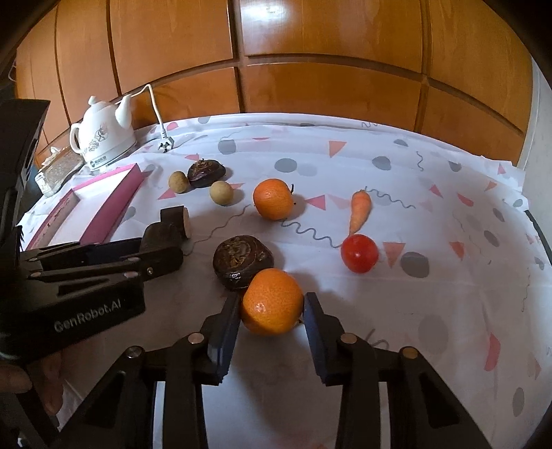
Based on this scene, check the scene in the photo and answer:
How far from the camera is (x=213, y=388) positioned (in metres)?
0.099

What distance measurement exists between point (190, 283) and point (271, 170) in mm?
181

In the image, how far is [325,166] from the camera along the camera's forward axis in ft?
0.875

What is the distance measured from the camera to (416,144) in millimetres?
310

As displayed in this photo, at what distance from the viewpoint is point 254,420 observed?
8.5 centimetres

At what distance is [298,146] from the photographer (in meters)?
0.280

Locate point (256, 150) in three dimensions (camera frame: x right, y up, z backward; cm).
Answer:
(-2.2, 13.3, -29.2)

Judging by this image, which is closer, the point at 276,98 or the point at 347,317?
the point at 347,317

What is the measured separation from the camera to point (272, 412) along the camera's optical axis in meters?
0.088

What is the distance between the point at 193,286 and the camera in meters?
0.150

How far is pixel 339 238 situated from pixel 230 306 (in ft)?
0.388

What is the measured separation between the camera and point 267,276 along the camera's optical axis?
0.378 ft

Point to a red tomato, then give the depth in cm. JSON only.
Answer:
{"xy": [359, 254], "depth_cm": 14.4}

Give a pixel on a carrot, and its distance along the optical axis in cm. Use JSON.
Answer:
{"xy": [361, 211], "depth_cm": 19.1}

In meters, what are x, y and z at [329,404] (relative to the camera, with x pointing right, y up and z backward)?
(0.033, -0.090, -0.089)

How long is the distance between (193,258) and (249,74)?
39.4 centimetres

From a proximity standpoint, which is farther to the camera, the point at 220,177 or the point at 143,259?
the point at 220,177

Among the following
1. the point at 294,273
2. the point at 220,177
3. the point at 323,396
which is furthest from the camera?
the point at 220,177

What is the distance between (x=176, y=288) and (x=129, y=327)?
1.97 inches
